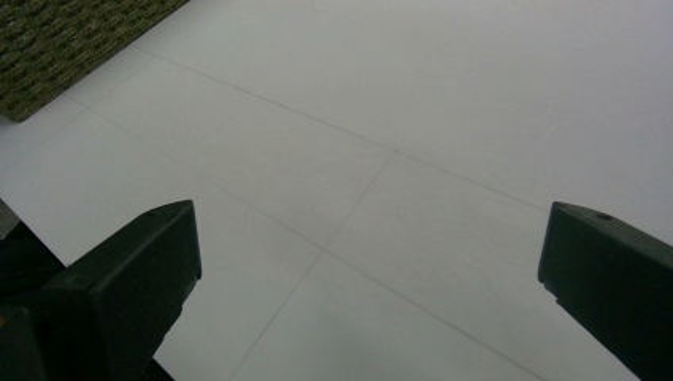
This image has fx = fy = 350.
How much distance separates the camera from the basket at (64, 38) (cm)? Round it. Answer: Approximately 35cm.
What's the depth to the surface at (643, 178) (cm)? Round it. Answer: Approximately 21cm.
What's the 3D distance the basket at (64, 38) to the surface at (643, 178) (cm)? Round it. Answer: Approximately 51cm.
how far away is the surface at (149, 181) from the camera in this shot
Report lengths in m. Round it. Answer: Approximately 0.28m.
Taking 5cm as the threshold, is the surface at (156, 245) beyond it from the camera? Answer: Yes.
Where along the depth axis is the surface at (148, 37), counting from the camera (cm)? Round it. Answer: Approximately 41cm.
